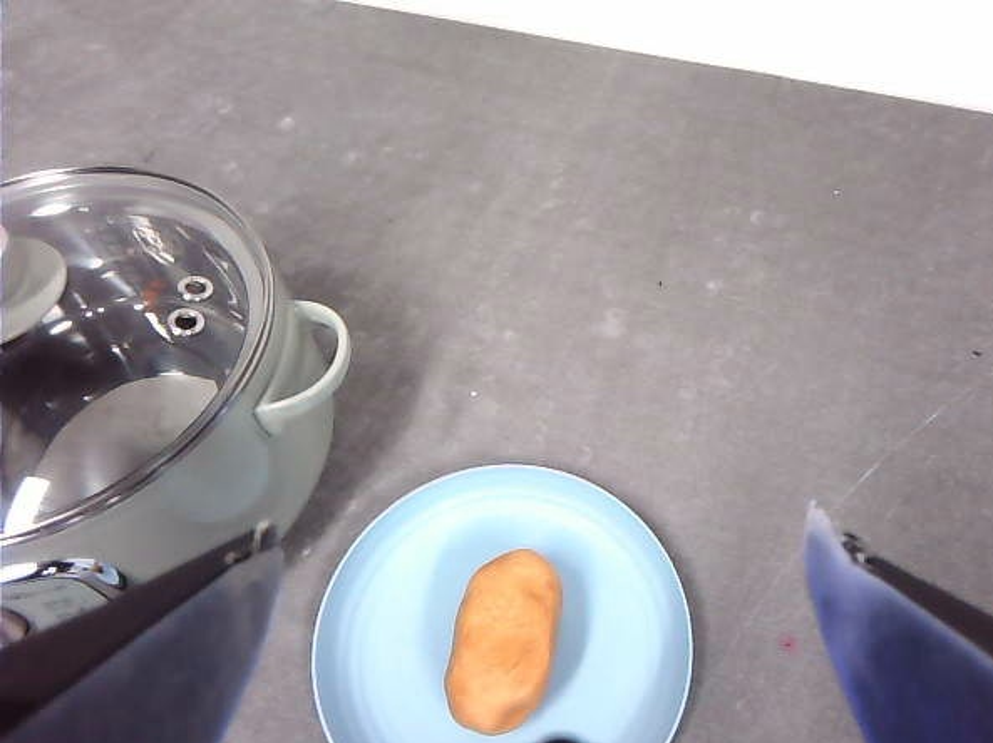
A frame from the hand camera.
Suppose the image is rotated 180 degrees. Which of the orange-brown potato or the lid would end up nearer the bottom edge? -> the lid
Would you be wrong to say the lid is in neither the centre nor the right of the picture? -> no
A scanner reads this picture one horizontal line at a time, beginning with the bottom line. Which of the lid or the orange-brown potato does it reach first? -> the orange-brown potato
With the camera turned upside down around its lens axis, which side of the lid would the orange-brown potato be on, left or right? -> left
